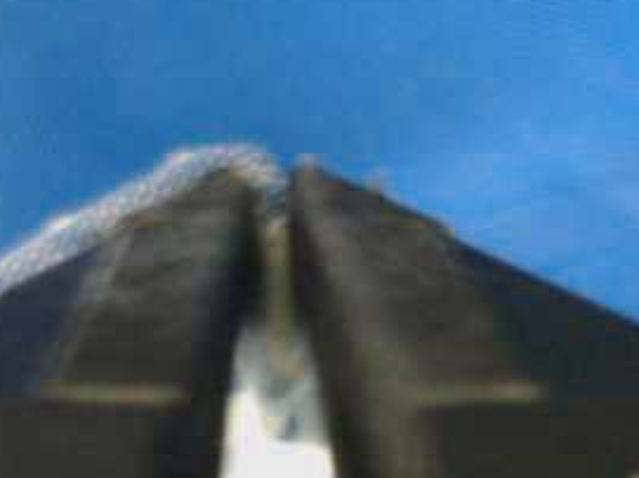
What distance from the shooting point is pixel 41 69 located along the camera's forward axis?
0.812 ft

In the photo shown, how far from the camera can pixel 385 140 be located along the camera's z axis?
0.831 feet

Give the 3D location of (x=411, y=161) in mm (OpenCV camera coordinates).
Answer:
(15, -13, 253)

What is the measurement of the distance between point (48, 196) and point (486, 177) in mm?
72

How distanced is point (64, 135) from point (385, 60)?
0.055 m

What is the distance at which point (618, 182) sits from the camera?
258mm

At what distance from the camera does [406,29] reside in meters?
0.256

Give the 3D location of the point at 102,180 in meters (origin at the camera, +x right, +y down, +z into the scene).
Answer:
(-0.035, -0.009, 0.246)

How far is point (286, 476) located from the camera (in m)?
0.242

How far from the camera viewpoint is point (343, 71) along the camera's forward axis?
25.4 centimetres

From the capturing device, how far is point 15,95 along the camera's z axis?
0.246 m

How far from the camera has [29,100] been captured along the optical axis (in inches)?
9.70

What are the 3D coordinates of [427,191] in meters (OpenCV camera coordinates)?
(0.018, -0.008, 0.253)

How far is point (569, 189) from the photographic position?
0.256 meters
